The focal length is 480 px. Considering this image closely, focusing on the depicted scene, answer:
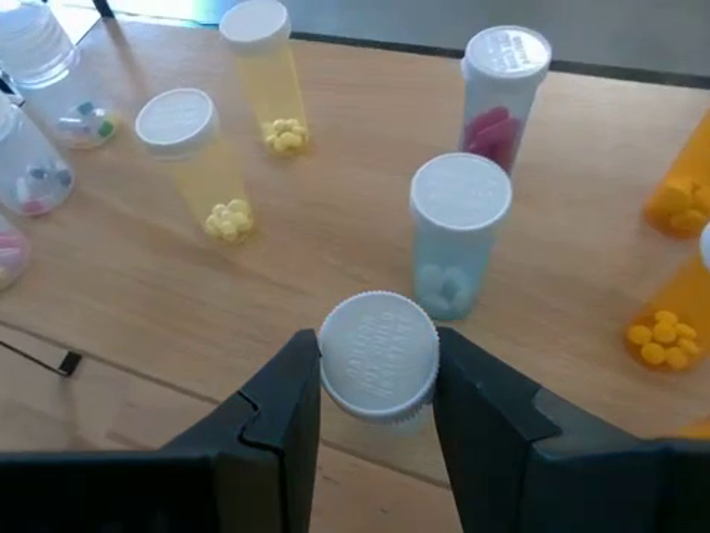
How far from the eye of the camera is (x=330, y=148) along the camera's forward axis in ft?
0.743

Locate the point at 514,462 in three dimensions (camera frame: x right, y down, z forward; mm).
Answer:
(21, 26, 65)

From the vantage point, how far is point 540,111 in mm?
226

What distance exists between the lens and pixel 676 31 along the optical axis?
5.631 ft

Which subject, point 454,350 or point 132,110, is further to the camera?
point 132,110

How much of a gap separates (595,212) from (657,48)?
6.243ft

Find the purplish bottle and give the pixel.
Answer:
(499, 98)

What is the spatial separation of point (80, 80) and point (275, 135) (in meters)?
0.095

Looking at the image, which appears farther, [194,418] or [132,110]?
[194,418]

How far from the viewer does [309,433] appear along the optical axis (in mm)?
84

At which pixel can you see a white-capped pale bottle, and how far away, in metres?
[377, 363], 0.100 metres

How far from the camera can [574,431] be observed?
2.54 inches

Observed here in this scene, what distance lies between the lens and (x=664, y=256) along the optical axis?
0.183 m

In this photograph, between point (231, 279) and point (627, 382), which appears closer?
point (627, 382)

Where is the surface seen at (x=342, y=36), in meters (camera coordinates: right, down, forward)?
(-0.052, -0.909, 1.890)

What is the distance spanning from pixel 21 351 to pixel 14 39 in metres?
0.250

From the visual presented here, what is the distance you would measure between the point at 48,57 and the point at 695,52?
2.033 metres

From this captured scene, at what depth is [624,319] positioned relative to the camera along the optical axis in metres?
0.173

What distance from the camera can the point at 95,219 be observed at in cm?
21.6

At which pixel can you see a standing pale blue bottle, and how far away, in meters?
(456,234), 0.125 meters
